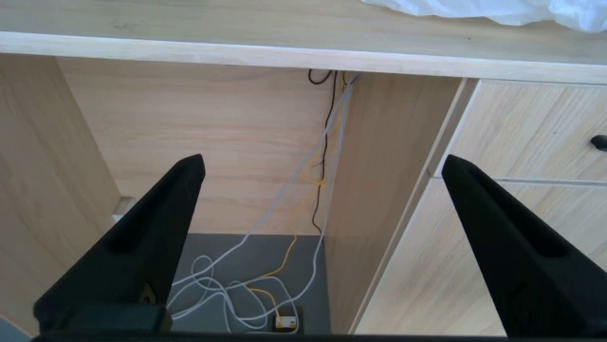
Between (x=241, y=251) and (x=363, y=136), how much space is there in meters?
0.720

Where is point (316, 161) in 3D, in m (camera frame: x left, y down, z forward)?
(-0.035, -0.042, 0.960)

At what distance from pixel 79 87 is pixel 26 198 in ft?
0.974

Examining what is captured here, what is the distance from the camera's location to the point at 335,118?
0.854 meters

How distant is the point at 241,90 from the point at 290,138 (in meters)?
0.198

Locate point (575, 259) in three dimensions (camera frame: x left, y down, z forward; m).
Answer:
(-0.070, 0.022, 0.080)

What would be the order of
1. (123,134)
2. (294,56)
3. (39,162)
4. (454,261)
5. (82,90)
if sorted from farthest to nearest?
(123,134)
(82,90)
(39,162)
(454,261)
(294,56)

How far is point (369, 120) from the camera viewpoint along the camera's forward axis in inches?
24.96

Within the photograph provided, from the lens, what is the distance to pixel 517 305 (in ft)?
0.288

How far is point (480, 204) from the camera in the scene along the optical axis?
10.8 centimetres

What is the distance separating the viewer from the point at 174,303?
105.3 cm

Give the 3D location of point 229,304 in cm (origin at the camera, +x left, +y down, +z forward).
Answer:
(25.2, 43.3, 104.6)

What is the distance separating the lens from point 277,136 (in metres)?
0.909

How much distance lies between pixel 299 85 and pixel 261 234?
646 millimetres

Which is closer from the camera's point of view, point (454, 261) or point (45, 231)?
point (454, 261)

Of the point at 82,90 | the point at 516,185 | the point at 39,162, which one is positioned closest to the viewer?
the point at 516,185

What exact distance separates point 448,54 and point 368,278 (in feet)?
1.513

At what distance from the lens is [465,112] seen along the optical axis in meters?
0.311

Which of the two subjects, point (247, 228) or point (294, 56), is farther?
point (247, 228)

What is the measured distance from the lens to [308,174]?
99.7 cm

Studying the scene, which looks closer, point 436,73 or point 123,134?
point 436,73

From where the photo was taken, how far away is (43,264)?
2.477 feet

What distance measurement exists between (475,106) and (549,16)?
114 millimetres
